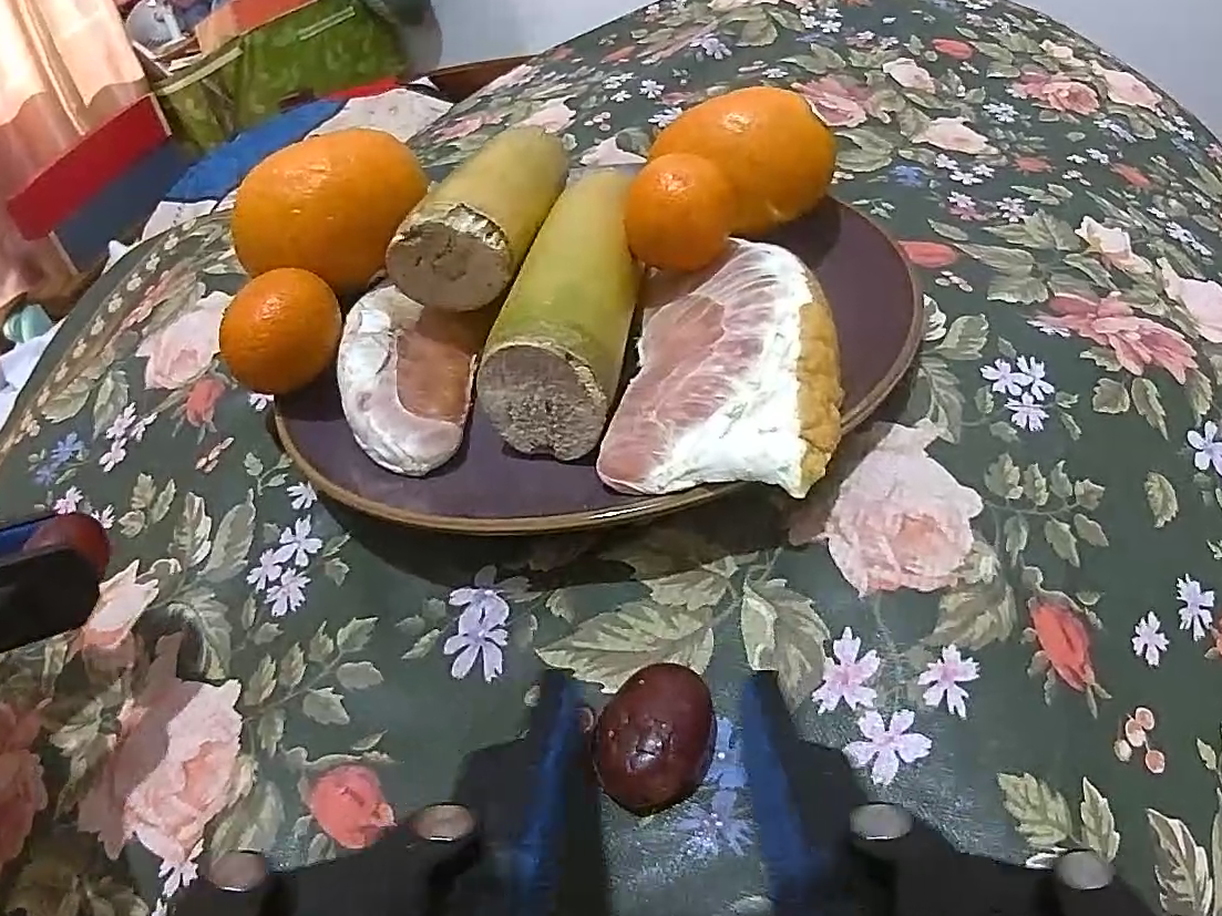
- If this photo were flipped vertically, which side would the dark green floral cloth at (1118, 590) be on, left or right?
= right
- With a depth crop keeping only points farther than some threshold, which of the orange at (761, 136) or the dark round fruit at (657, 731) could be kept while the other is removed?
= the orange
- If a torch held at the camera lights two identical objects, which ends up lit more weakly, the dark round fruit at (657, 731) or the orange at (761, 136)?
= the orange
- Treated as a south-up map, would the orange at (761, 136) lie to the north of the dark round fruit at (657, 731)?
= no
